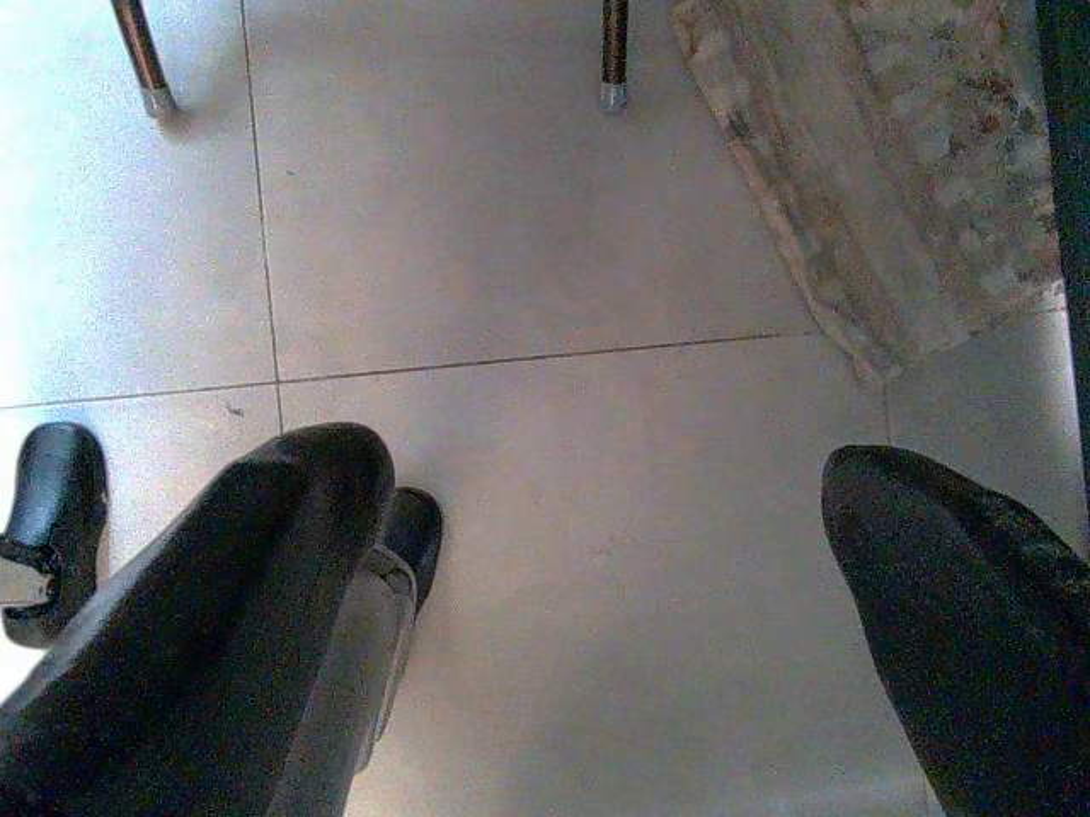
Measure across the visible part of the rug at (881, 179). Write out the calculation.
Actual size: about 29.9 cm
Endpoints: (753, 193), (1049, 161)
Apparent size = sqrt((1049 - 753)^2 + (193 - 161)^2) = 298 px
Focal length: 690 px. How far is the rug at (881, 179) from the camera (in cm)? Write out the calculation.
Depth = focal length * actual size / apparent size = 690 * 29.9 / 298 = 69.2 cm
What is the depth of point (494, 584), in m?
0.64
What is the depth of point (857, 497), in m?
0.09
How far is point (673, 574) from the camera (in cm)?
65.1
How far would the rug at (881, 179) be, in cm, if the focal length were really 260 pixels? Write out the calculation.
Depth = focal length * actual size / apparent size = 260 * 29.9 / 298 = 26.1 cm
